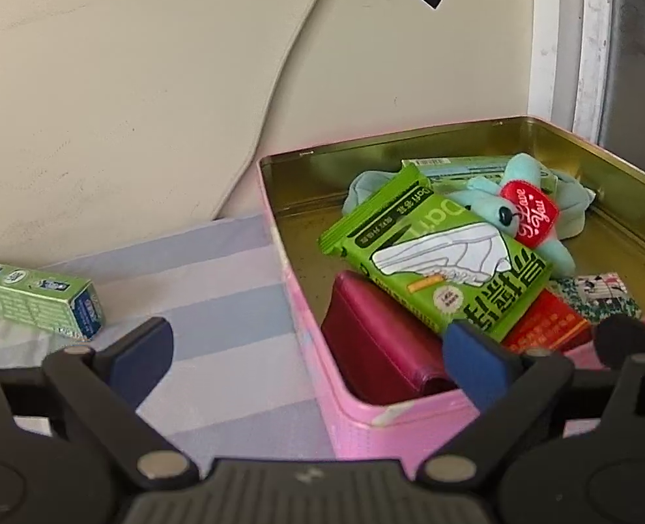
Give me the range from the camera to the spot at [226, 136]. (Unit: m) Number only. 0.444
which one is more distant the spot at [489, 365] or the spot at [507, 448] spot at [489, 365]
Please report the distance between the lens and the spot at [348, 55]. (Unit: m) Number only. 0.448
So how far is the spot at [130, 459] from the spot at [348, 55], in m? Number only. 0.452
